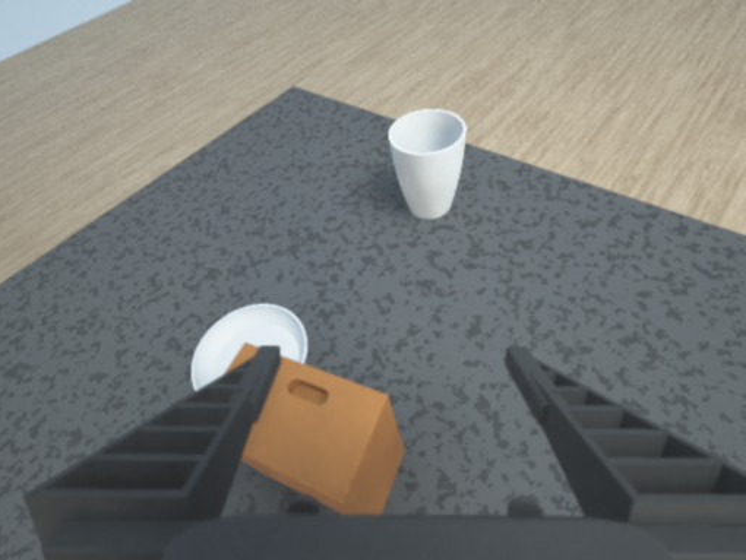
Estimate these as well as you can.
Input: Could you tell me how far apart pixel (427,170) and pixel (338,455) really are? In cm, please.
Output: 17.7
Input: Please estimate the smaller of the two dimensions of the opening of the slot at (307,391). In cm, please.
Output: 0.6
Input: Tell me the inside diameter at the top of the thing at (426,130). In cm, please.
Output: 4.5
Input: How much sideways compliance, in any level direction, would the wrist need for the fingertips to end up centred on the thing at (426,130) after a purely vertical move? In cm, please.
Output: 16.9
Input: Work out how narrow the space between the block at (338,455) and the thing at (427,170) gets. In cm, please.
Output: 14.6
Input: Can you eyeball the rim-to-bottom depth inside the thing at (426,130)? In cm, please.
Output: 5.7
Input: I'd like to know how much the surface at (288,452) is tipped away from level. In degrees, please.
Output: 0
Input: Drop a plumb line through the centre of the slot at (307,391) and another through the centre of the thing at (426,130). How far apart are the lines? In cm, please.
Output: 18.0
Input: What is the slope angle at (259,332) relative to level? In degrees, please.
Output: 1
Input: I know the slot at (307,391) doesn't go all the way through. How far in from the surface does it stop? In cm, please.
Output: 0.6
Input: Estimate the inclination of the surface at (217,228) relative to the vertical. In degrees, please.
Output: 90
